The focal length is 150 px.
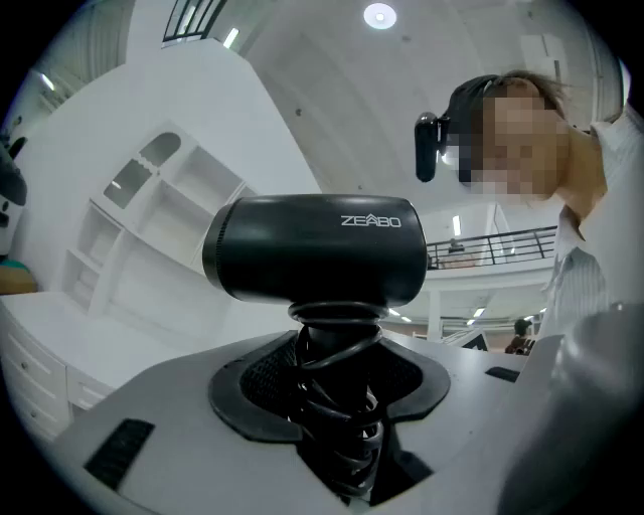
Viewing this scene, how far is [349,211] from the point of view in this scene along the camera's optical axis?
0.292ft

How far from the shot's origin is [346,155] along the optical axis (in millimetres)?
3782

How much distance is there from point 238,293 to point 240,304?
1.112m

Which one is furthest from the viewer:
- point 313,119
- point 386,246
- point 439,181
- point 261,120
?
point 439,181

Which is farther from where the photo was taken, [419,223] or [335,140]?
[335,140]

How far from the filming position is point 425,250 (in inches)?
3.28

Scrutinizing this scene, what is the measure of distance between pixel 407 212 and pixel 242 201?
11.3cm

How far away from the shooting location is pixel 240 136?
102.2cm

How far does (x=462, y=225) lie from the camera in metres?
4.215

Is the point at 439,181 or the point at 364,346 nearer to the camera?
the point at 364,346

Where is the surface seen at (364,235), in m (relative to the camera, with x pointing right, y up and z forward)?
(0.023, 0.012, 0.083)

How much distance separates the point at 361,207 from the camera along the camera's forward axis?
0.090 m

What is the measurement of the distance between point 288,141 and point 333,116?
2.675m

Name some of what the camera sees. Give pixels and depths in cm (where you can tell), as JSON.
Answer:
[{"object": "barrel", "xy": [317, 250], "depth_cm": 8.3}, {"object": "coiled handle", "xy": [337, 403]}]

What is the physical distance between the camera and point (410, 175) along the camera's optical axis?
3.843 m

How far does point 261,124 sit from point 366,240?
72.36 inches

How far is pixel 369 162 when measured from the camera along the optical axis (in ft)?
12.567

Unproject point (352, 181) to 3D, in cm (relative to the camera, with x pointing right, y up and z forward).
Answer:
(90.3, 238.6, 446.8)
